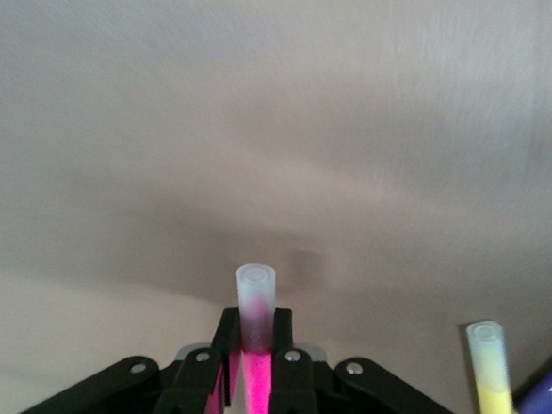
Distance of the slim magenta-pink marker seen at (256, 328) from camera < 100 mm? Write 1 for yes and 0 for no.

0

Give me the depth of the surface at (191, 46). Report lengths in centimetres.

It's roughly 13.4 cm from the lens.

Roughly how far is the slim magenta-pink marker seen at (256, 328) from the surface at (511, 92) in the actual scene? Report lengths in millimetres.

My estimate is 128 mm.

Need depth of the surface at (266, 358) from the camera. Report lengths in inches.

5.9 in from the camera.

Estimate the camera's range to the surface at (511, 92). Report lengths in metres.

Looks like 0.128 m.

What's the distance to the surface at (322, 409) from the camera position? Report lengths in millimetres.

Close to 108 mm.

